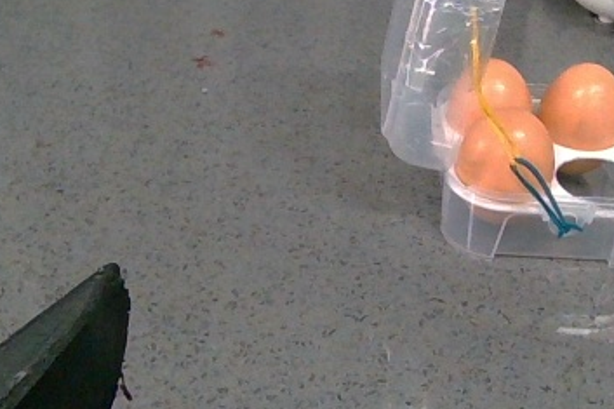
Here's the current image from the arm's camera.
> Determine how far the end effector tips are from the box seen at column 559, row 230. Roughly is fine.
Distance is 20 centimeters.
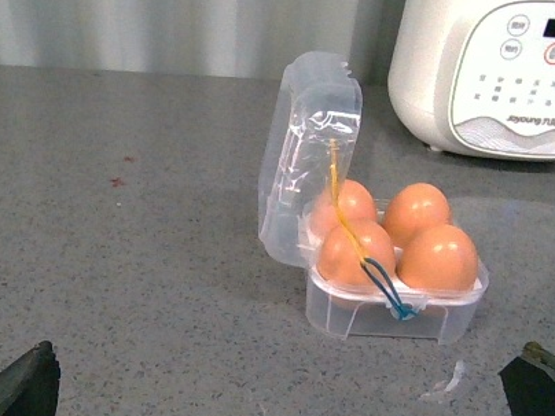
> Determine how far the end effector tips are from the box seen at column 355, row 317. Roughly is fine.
Distance is 21 centimeters.
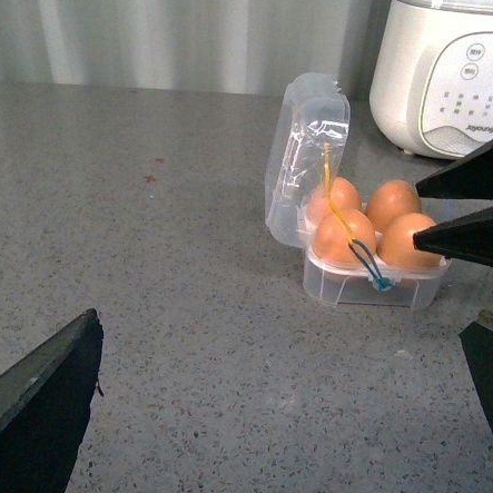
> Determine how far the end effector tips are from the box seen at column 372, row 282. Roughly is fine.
Distance is 21 centimeters.
